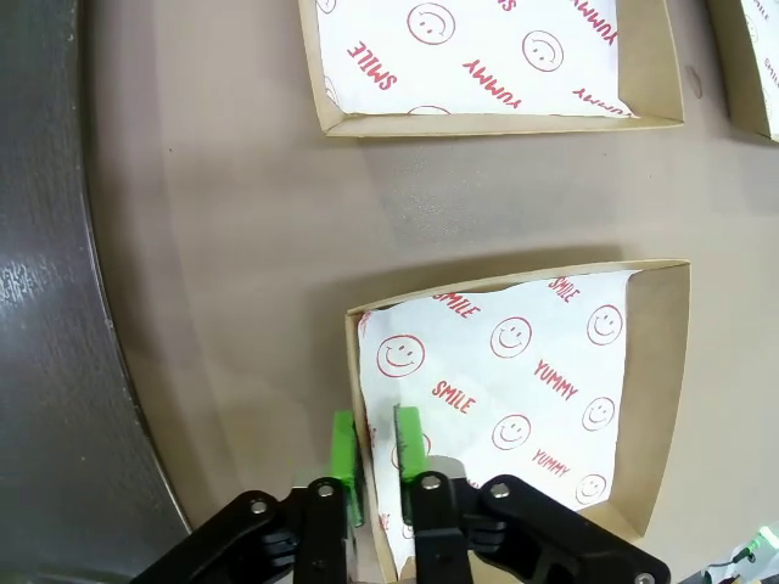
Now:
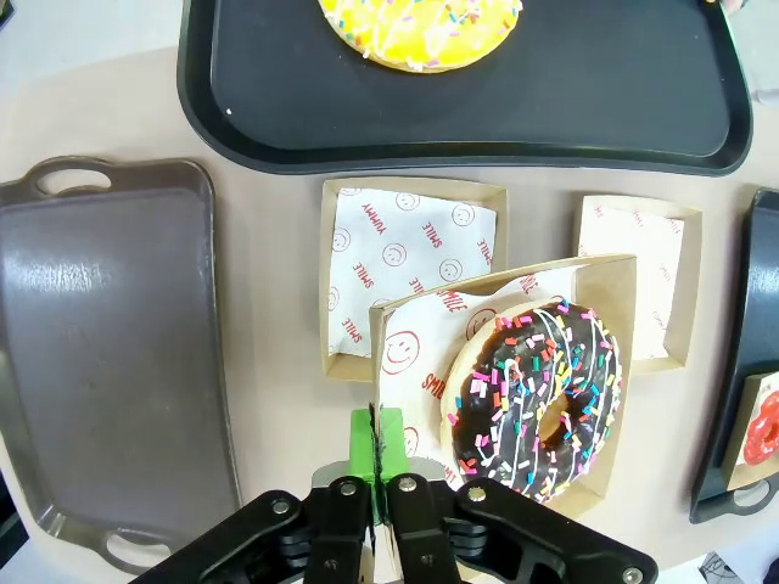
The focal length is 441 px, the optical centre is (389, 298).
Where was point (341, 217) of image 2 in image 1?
out of view
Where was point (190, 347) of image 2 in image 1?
[45, 180]
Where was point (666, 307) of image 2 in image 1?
out of view
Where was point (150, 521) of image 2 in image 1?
[61, 557]
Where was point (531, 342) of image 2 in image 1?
out of view
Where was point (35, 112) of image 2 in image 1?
out of view
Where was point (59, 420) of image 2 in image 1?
out of view
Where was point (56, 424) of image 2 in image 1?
out of view
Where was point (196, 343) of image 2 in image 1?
[55, 168]
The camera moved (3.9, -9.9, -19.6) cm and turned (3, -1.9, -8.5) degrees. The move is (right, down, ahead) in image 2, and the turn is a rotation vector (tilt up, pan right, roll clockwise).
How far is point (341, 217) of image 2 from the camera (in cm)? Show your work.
Same point in image 1: out of view, so can't triangulate
Estimated depth ≈ 32.5 cm
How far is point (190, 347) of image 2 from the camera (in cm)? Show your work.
Same point in image 1: (45, 180)
Lens distortion: too large to triangulate
Estimated depth ≈ 33.5 cm
